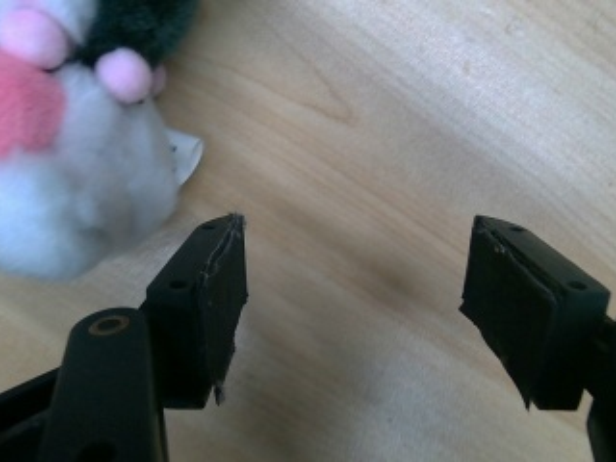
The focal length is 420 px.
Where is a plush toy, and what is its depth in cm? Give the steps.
Pixel: (49, 172)
Edges: (56, 72), (56, 278)
Apparent span = 278 - 72 = 206 px
Physical span ≈ 3.7 cm
Distance from the camera = focal length * physical span / apparent span = 420 * 3.7 / 206 = 7.5 cm
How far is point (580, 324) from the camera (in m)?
0.07
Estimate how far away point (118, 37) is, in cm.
7.9
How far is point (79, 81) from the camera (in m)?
0.08
